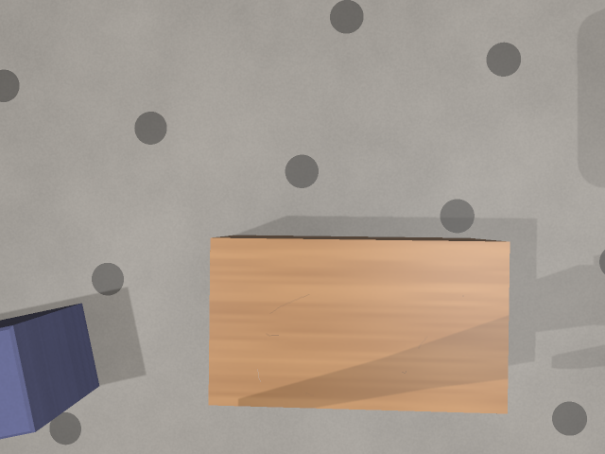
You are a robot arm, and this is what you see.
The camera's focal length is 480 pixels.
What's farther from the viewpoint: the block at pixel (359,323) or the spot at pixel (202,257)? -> The spot at pixel (202,257)
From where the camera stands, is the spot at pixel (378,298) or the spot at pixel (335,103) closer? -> The spot at pixel (378,298)
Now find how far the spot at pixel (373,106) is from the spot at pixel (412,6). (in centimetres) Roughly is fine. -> 3 cm
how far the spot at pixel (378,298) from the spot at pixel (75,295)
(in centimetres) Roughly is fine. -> 10 cm
